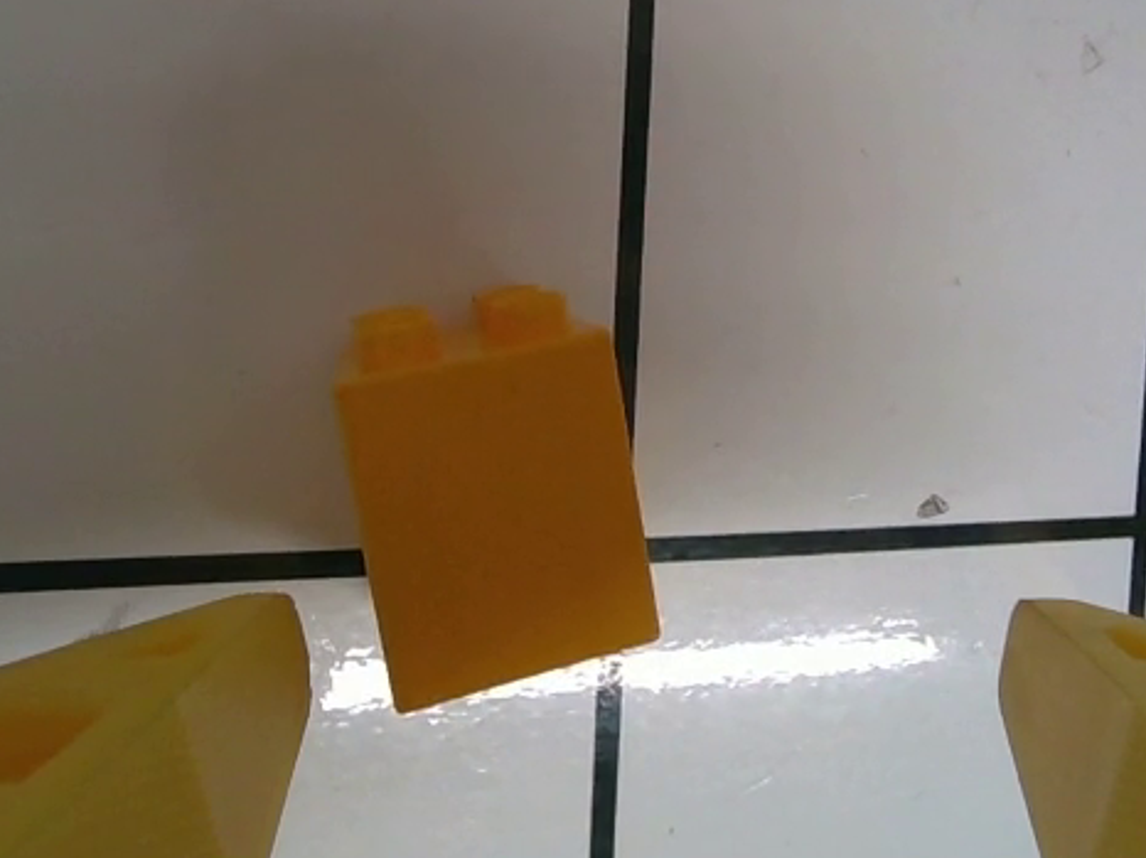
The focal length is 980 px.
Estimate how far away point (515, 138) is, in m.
0.140
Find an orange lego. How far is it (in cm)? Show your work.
Pixel: (493, 510)
Edge pixels: (358, 517), (631, 465)
Apparent size = √((631 - 358)² + (517 - 465)²) = 278 px
Actual size ≈ 3.1 cm
Distance from the camera = focal length · actual size / apparent size = 980 · 3.1 / 278 = 10.9 cm
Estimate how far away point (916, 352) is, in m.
0.161
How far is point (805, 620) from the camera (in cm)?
15.7
